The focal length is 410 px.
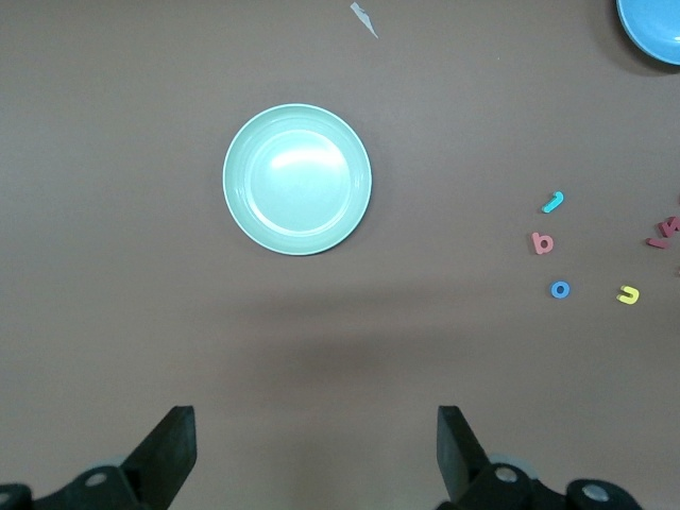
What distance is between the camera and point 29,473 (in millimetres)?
637

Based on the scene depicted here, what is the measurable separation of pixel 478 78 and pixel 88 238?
22.97 inches

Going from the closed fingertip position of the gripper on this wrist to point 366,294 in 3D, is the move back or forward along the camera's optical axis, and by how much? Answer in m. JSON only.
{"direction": "forward", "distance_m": 0.423}

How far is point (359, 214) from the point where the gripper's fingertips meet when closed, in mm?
406

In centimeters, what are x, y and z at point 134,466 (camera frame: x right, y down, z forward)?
(-5.8, 5.8, 11.3)

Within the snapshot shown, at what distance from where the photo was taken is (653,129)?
547mm

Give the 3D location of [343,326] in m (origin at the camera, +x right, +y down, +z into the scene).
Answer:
(0.001, 0.097, 0.594)

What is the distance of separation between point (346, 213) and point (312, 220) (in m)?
0.05

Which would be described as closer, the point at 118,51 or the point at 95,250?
the point at 118,51

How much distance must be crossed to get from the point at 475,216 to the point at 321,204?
0.21 metres

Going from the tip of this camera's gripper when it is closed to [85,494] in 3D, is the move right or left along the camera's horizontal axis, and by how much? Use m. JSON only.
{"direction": "left", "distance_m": 0.051}

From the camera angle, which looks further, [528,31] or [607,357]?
[607,357]

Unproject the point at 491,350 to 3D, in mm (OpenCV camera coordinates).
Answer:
(215, 131, 596)

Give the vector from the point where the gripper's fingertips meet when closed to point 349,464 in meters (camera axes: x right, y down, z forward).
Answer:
(0.019, 0.251, 0.461)

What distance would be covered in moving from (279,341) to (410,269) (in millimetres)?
215

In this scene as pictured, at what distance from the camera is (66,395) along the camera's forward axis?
0.62 metres

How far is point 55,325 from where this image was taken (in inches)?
23.74

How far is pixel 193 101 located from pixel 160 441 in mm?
528

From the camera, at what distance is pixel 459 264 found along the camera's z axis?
0.58 meters

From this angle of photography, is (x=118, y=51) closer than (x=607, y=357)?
Yes

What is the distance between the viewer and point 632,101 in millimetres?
542

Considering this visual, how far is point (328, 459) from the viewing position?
0.62 m

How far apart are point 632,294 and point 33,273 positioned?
858 millimetres

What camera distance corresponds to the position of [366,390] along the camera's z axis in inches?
23.91

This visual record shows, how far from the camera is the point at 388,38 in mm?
537
